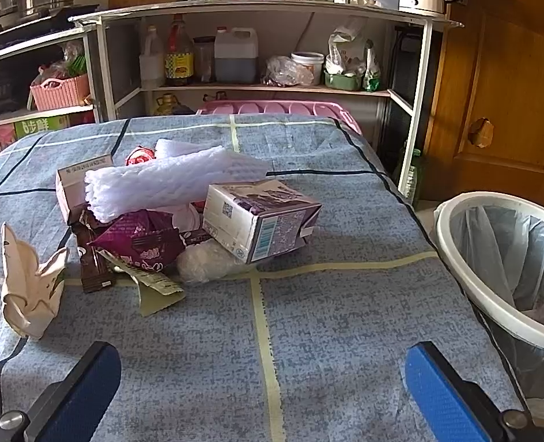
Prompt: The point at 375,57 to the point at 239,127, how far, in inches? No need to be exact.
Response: 38 inches.

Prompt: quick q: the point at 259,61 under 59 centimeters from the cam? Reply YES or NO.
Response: NO.

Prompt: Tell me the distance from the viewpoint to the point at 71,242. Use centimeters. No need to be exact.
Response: 28 centimeters.

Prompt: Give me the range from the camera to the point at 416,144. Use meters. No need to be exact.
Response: 1.30 meters.

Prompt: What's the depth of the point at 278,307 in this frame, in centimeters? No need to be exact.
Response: 23 centimeters.

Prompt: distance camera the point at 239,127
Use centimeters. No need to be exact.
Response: 51 centimeters.

